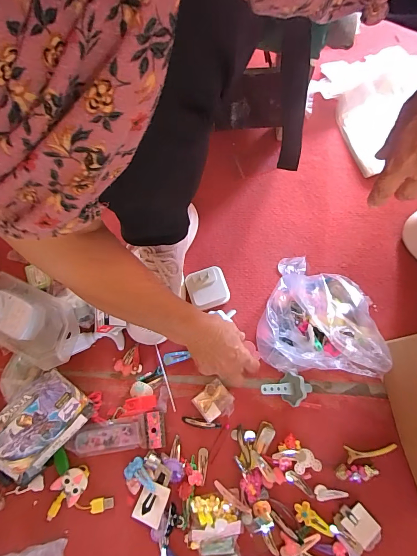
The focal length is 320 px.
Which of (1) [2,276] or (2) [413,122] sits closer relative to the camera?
(2) [413,122]

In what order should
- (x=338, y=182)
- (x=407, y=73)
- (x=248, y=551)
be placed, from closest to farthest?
1. (x=248, y=551)
2. (x=338, y=182)
3. (x=407, y=73)

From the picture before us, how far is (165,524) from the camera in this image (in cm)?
44.4

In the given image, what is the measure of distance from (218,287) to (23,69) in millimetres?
409

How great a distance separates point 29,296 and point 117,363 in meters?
0.167

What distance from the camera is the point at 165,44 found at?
13.3cm

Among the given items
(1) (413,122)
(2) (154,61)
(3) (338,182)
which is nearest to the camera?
(2) (154,61)

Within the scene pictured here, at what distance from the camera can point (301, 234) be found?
1.849 feet

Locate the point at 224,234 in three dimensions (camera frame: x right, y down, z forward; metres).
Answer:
(0.028, -0.078, 0.573)

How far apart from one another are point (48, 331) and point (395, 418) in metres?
0.527

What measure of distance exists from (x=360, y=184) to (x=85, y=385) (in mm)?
574

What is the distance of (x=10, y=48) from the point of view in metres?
0.119

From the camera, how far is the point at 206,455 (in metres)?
0.476

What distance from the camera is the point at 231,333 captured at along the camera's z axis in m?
0.435

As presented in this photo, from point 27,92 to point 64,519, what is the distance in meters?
0.535

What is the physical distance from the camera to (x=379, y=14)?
0.749ft

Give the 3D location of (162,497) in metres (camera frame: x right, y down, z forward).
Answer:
(-0.063, 0.306, 0.452)

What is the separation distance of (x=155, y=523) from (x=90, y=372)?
8.93 inches

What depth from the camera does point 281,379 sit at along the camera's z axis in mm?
492

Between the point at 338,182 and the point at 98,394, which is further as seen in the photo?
the point at 338,182

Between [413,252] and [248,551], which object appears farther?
[413,252]

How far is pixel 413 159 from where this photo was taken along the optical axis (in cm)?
24.2

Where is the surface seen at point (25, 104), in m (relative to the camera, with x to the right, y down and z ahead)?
(-0.076, -0.072, 0.135)
